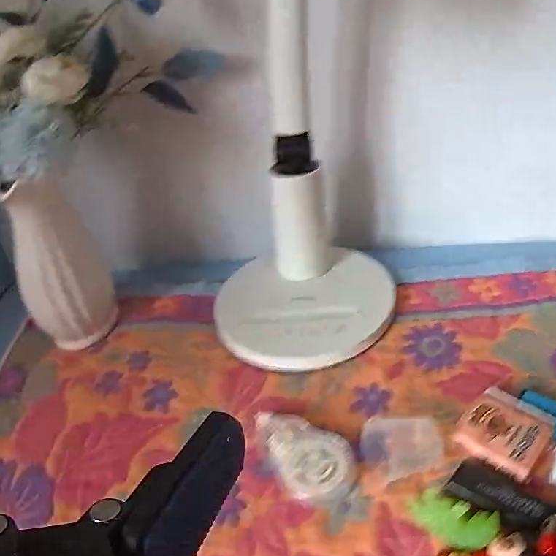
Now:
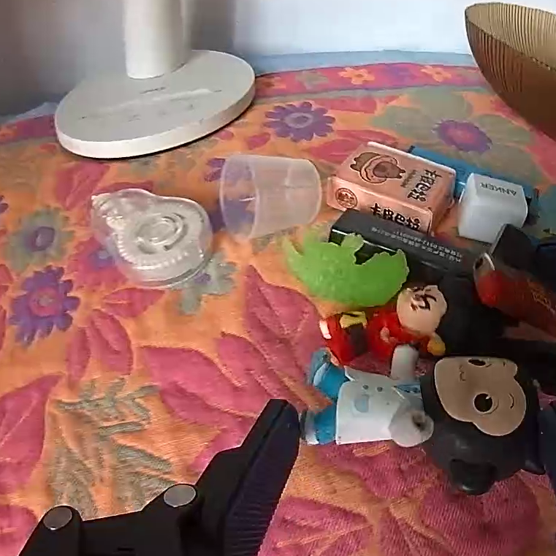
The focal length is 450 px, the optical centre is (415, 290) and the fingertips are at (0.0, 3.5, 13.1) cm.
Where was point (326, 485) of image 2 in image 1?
out of view
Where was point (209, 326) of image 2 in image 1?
[349, 545]
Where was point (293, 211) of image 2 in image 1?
[420, 462]
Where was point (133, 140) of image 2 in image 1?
[289, 358]
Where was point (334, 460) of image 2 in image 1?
out of view
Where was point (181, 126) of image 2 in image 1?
[330, 350]
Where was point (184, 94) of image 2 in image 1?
[332, 310]
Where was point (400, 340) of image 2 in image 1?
out of view
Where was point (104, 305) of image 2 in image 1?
[268, 513]
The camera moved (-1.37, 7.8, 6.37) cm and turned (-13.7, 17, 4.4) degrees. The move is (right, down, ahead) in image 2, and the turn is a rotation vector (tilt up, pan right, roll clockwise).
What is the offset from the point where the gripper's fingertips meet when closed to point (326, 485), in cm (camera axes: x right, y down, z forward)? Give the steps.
In image 1: out of view, so can't triangulate
Estimated depth: about 13.2 cm
Right of the camera: about -2.8 cm
Down from the camera: about 6.2 cm
Offset = (right, down, depth) - fingertips = (-2.8, 6.2, 13.2) - (0.0, 3.5, 13.1) = (-2.8, 2.7, 0.1) cm
Is that point where the fingertips would close? no
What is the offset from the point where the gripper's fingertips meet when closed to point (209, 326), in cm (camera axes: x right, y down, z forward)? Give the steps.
In image 1: (349, 545)
Lens distortion: too large to triangulate
Estimated depth: about 16.3 cm
Right of the camera: about -8.1 cm
Down from the camera: about 1.4 cm
Offset = (right, down, depth) - fingertips = (-8.1, 1.4, 16.3) - (0.0, 3.5, 13.1) = (-8.1, -2.1, 3.2) cm
Is that point where the fingertips would close? no
